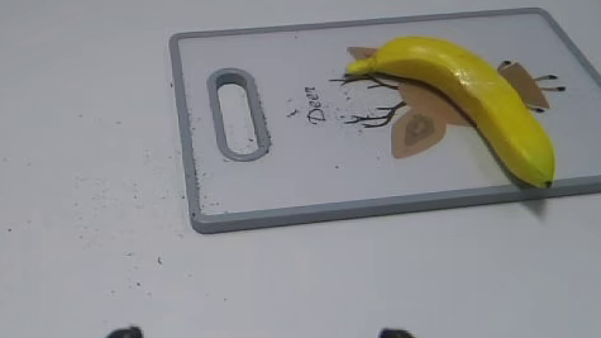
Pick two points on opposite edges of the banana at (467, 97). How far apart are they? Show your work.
Actual size ≈ 16.2 cm
Endpoints: (383, 45), (553, 151)
Size in pixels = sqrt((553 - 383)^2 + (151 - 45)^2) = 200 px
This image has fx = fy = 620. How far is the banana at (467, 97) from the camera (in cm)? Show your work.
Distance = focal length * actual size / size in pixels = 620 * 16.2 / 200 = 50.2 cm
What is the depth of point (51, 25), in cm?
57.8
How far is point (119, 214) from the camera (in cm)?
43.9
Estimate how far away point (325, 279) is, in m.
0.41
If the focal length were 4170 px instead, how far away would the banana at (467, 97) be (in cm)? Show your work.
Distance = focal length * actual size / size in pixels = 4170 * 16.2 / 200 = 337.8 cm
